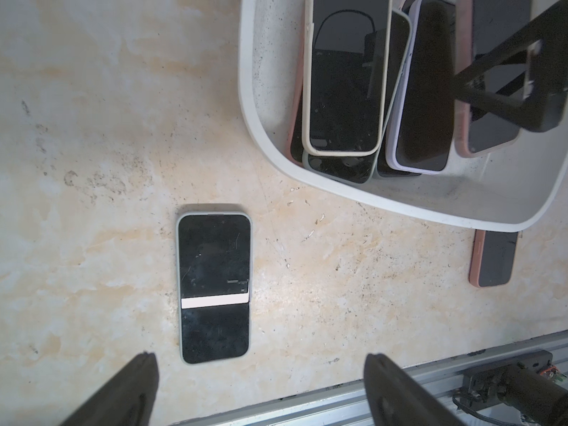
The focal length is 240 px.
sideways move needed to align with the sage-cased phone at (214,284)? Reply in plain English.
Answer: Close to 1.5 inches left.
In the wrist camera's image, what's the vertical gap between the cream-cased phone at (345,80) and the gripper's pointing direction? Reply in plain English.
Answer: That's 3.9 inches up, gripper frame.
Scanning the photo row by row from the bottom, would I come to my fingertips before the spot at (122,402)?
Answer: Nope.
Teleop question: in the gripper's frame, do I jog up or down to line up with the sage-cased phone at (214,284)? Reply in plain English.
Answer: For pointing at the sage-cased phone at (214,284), the required vertical shift in gripper coordinates is down.
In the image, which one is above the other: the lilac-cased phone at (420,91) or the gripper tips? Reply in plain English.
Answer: The lilac-cased phone at (420,91) appears above the gripper tips in the image.
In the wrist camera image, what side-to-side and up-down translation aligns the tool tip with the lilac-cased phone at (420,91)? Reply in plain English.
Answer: The move is 6.2 inches right and 3.6 inches up.
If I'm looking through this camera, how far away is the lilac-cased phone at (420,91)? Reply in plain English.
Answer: It's 8.8 inches away.
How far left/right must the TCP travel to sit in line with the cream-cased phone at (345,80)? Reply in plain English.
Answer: Just about 3.1 inches right.
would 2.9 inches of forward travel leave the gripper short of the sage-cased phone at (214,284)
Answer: Yep
